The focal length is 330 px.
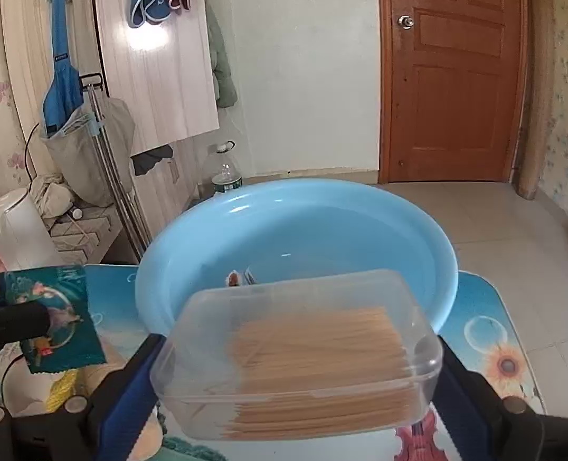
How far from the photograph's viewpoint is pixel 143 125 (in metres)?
0.911

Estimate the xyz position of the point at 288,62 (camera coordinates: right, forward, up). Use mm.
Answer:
(16, 1380, 791)

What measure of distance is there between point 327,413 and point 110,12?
1.046m

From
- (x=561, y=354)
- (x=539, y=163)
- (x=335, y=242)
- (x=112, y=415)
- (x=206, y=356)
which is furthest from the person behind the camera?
(x=539, y=163)

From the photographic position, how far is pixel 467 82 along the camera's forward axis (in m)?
1.364

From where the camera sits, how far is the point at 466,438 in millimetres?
63

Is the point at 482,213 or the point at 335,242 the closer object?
the point at 335,242

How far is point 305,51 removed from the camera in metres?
1.348

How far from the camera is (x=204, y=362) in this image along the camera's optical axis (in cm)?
9.7

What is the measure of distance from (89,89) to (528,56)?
6.478 ft

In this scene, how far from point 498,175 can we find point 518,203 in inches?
10.40

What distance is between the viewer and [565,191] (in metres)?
1.217

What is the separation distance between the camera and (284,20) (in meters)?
1.263

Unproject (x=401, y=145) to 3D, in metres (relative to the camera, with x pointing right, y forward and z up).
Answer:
(0.615, 1.593, 0.456)

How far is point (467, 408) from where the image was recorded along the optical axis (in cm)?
6.6

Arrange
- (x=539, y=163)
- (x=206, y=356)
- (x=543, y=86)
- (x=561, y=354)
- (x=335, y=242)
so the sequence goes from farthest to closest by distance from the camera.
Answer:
(x=539, y=163) → (x=543, y=86) → (x=561, y=354) → (x=335, y=242) → (x=206, y=356)

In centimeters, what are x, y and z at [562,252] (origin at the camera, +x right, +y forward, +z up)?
(127.8, 108.0, -8.5)

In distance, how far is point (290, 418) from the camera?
0.280 ft

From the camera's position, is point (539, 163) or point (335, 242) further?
point (539, 163)

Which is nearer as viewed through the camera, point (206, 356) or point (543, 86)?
point (206, 356)

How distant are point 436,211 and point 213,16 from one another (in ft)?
4.505

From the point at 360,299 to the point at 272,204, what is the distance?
0.807 ft

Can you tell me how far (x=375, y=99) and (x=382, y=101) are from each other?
1.49 inches
